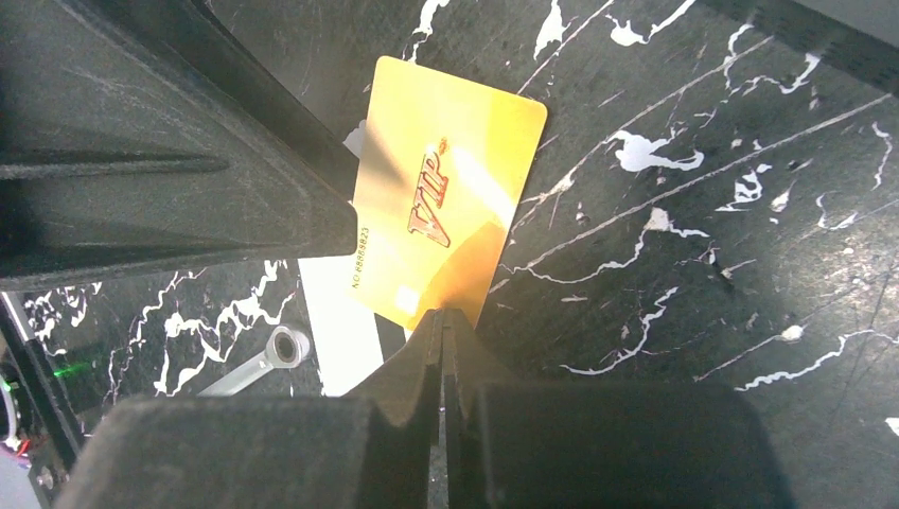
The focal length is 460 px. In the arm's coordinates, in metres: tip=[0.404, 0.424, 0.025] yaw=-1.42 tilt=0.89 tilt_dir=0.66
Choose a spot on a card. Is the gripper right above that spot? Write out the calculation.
Card: pixel (454, 129)
Going straight down, the gripper lands at: (454, 313)
Gap right in the image ≈ 0.004 m
Gap up in the image ≈ 0.059 m
Image right, in the arm's axes = (cos(yaw), sin(yaw)) = (cos(-1.42), sin(-1.42)) = (0.150, -0.989)
Image up, in the arm's axes = (-sin(yaw), cos(yaw)) = (0.989, 0.150)
Move = gap right × image right + gap up × image up = 0.004 × (0.150, -0.989) + 0.059 × (0.989, 0.150) = (0.059, 0.005) m
Goal = tip + move = (0.404, 0.424) + (0.059, 0.005) = (0.463, 0.429) m
Distance to move = √(0.059² + 0.005²) = 0.059 m
Lined up (within 0.02 m)? 0.059 ≥ 0.02, so no
